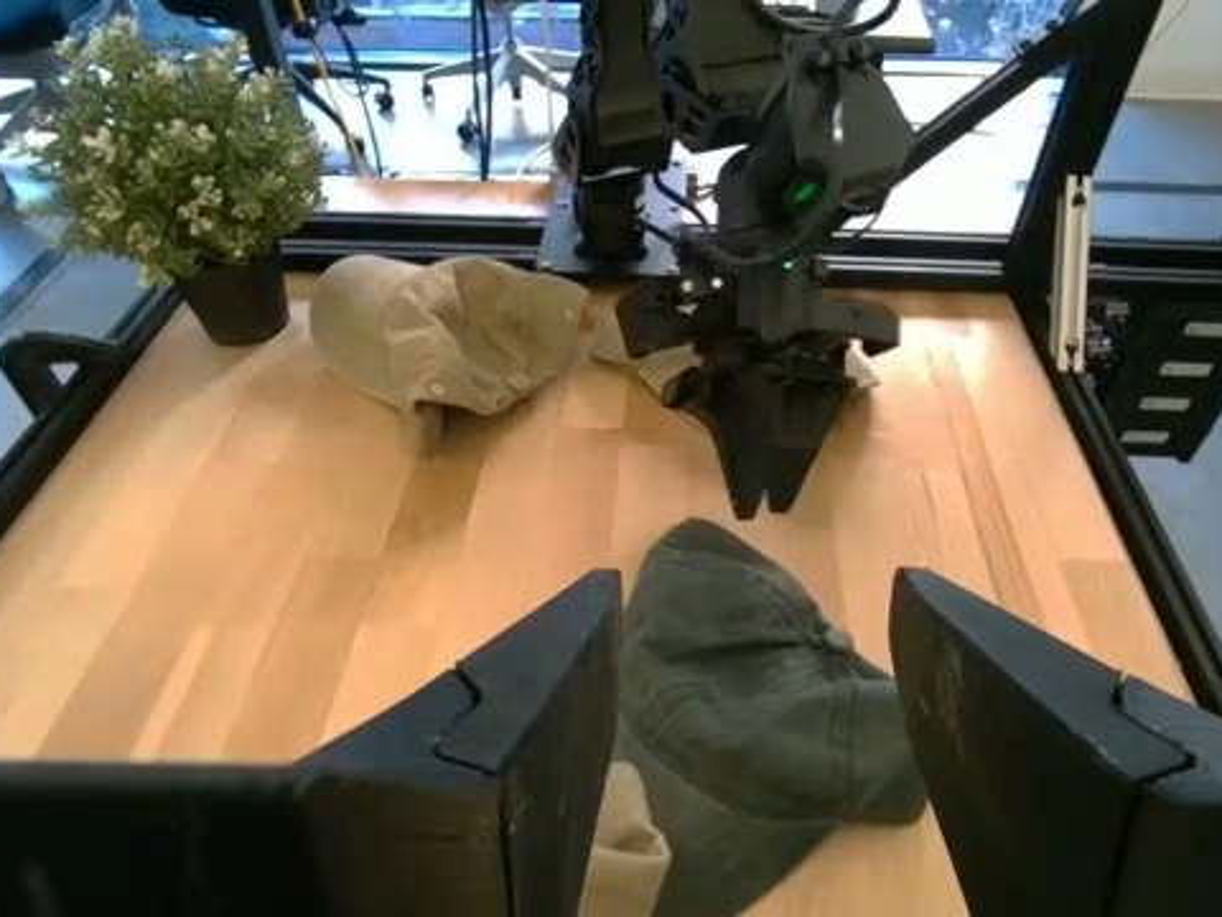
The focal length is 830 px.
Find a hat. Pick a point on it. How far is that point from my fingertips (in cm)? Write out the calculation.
Where the fingertips would meet: pixel (743, 611), depth ≈ 11.0 cm
Hat: pixel (765, 737), depth ≈ 40.0 cm
Ahead = object depth - fingertip depth = 40.0 - 11.0 = 29.0 cm
Right of the fingertips ≈ 3.8 cm
Down from the fingertips ≈ 11.2 cm
Distance = √(ahead² + right² + down²) = √(29.0² + 3.8² + 11.2²) = 31.3 cm
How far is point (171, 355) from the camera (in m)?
0.652
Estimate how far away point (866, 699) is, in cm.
41.1
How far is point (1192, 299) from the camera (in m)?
0.729
